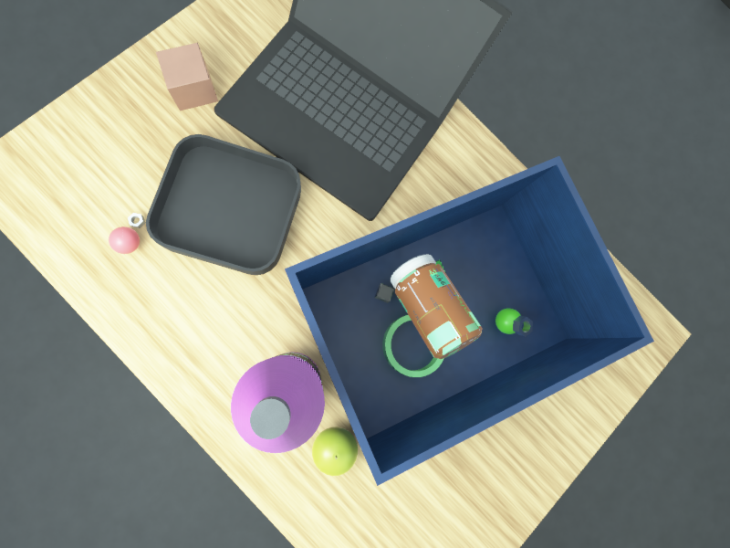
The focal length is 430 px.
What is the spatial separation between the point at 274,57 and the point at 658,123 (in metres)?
1.482

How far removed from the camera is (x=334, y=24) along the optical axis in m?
0.684

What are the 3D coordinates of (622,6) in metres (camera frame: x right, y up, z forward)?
(0.967, 1.002, 1.604)

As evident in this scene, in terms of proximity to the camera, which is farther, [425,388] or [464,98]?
[464,98]

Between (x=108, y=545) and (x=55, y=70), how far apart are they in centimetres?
138.5

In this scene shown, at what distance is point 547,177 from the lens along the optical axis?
22.75 inches

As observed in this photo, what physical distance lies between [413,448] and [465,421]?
0.071 m

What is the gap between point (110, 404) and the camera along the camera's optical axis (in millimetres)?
1188

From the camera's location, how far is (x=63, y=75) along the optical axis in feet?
4.324

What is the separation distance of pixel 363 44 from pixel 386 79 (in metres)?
0.063

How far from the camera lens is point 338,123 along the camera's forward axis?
69.5cm

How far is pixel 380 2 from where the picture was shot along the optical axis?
0.633 m

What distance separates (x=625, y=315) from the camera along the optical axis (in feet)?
1.786

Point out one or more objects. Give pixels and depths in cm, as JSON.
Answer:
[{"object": "block", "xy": [187, 76], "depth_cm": 62.6}, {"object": "laptop", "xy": [360, 88], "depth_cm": 70.9}, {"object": "ball", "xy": [506, 320], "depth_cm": 64.7}, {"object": "bottle", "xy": [280, 402], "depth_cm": 33.2}]

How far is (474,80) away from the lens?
1.481m

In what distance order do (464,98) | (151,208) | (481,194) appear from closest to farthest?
(481,194) → (151,208) → (464,98)

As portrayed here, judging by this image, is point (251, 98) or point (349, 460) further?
point (251, 98)

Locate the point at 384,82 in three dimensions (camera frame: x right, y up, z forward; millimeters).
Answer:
(33, 318, 710)
